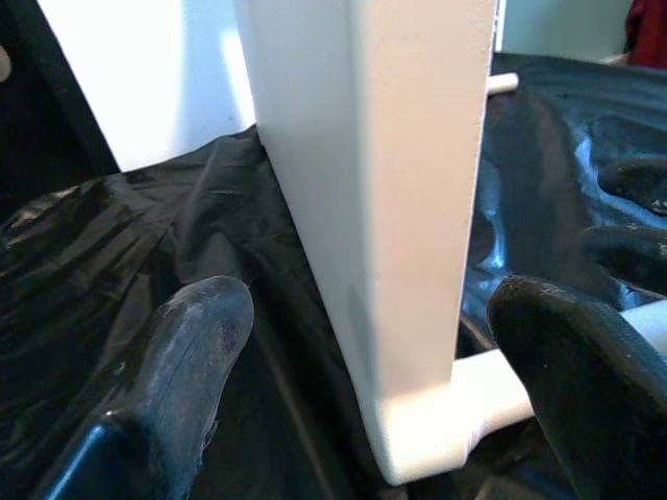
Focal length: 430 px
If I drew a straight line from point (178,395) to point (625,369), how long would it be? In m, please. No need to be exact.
~0.07 m
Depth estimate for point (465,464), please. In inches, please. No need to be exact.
~9 in
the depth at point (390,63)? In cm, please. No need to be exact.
~10 cm
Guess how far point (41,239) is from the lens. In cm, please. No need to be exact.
~46 cm
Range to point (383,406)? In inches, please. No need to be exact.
~8 in
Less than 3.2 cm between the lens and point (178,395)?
No
